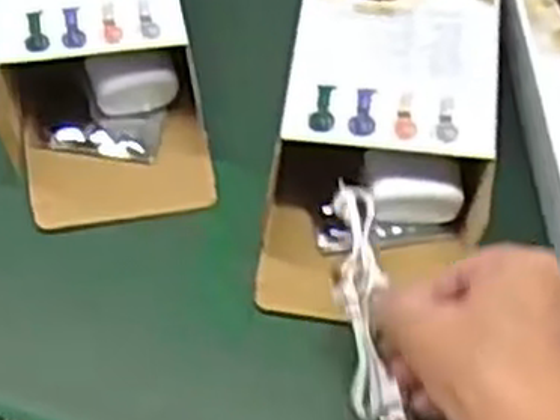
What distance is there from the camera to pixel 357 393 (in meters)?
0.450

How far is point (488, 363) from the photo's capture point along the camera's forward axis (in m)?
0.370

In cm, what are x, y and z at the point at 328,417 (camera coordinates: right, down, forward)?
(2.1, 9.0, 45.9)

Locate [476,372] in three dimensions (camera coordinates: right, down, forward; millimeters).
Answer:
(67, 56, 369)

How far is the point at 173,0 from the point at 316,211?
0.133 meters

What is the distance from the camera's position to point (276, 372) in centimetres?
47.4

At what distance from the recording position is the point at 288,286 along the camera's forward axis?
501mm

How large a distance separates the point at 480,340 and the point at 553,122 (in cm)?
16.8

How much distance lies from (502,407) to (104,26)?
0.947ft

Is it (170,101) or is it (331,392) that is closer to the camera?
(331,392)

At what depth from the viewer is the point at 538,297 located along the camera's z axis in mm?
390

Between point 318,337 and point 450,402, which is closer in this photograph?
point 450,402

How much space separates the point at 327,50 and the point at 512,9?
97mm

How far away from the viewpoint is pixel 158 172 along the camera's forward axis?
548 mm

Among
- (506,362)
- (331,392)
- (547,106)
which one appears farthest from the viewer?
(547,106)

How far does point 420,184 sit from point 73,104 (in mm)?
192

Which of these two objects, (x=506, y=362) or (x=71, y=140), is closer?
(x=506, y=362)

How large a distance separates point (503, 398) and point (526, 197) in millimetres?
187

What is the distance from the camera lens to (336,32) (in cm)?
53.6

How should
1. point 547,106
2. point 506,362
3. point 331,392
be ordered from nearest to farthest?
point 506,362 < point 331,392 < point 547,106

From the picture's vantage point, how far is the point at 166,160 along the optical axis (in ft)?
1.808

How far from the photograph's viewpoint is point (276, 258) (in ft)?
1.678

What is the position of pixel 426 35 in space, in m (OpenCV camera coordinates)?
(0.071, -0.085, 0.534)
